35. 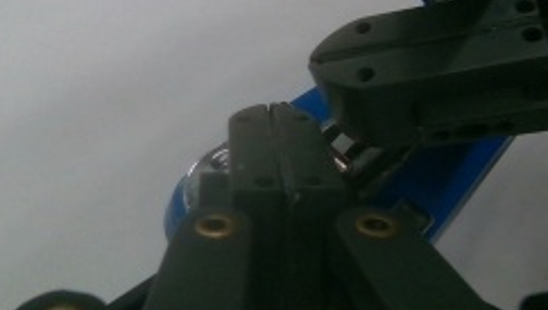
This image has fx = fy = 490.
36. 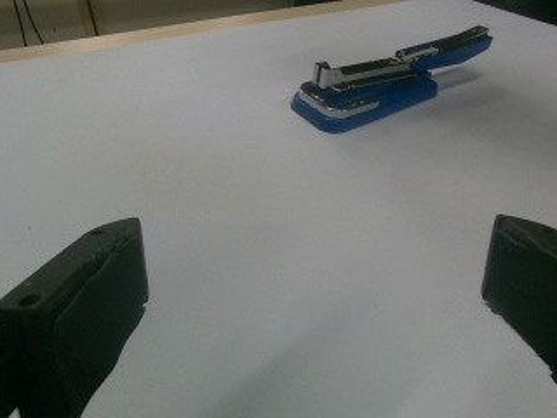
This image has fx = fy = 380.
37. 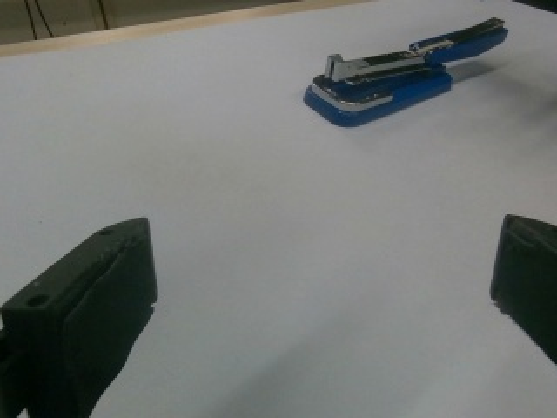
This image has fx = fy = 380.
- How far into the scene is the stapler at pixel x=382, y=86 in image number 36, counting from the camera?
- around 30 centimeters
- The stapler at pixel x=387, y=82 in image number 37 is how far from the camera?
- around 29 centimeters
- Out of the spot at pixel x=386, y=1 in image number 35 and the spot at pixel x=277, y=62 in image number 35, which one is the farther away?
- the spot at pixel x=386, y=1 in image number 35
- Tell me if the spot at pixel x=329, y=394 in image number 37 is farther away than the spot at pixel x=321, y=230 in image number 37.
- no
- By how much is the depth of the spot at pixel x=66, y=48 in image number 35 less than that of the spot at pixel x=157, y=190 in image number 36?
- 6 centimeters
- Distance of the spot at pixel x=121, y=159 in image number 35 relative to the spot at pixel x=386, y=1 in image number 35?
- around 13 centimeters
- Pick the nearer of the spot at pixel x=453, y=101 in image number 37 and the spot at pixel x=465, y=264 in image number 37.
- the spot at pixel x=465, y=264 in image number 37
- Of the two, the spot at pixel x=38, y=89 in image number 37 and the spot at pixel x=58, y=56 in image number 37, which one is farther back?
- the spot at pixel x=58, y=56 in image number 37
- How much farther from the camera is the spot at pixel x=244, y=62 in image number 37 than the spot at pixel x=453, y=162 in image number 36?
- 9 centimeters
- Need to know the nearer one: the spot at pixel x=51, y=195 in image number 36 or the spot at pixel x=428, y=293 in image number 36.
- the spot at pixel x=428, y=293 in image number 36
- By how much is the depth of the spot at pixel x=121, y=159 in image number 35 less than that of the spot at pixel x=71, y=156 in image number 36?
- 10 centimeters
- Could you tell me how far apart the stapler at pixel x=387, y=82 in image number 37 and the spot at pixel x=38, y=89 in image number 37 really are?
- around 27 centimeters
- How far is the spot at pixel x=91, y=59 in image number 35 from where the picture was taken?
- around 17 centimeters
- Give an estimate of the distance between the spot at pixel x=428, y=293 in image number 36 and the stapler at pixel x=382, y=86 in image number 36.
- around 19 centimeters
